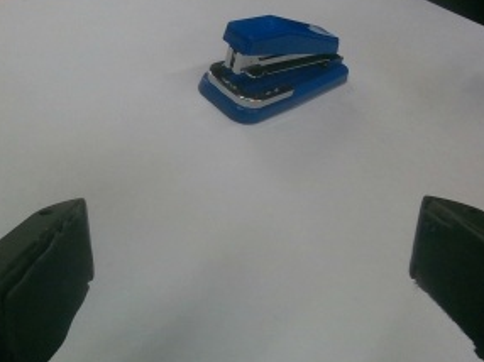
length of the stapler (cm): 11
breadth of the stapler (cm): 7
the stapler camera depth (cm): 26
